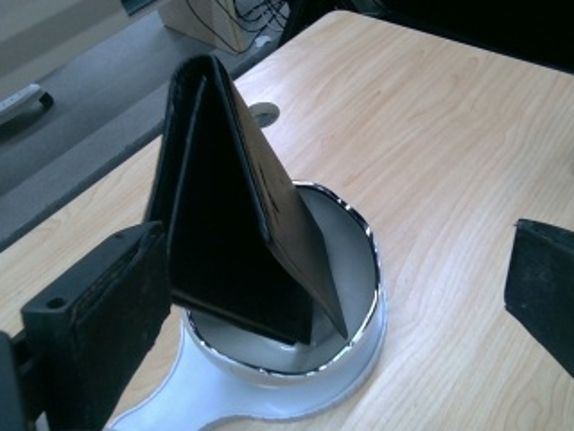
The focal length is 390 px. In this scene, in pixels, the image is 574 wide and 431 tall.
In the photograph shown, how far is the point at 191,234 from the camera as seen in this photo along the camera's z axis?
15.4 cm

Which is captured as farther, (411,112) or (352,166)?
(411,112)

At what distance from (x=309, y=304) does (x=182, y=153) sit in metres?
0.178

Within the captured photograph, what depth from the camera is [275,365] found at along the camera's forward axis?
0.909 feet

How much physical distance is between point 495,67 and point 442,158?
0.168 m

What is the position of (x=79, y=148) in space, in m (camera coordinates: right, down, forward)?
(-0.770, -0.250, 1.461)

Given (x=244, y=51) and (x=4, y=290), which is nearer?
(x=4, y=290)

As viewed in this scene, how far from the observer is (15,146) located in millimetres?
1539

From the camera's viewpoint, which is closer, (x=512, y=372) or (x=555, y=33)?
(x=512, y=372)

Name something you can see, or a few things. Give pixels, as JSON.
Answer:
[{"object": "wallet", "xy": [237, 223]}]

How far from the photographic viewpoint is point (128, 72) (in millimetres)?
1712

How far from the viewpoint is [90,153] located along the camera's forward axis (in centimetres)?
143.2

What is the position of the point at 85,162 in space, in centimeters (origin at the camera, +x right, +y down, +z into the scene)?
(-72.5, -19.0, 141.1)

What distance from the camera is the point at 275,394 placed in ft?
0.911

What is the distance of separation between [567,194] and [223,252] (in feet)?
1.082

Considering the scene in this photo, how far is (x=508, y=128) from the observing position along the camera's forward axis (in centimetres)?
40.2

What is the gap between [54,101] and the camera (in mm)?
1677

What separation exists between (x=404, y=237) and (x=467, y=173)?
0.099m
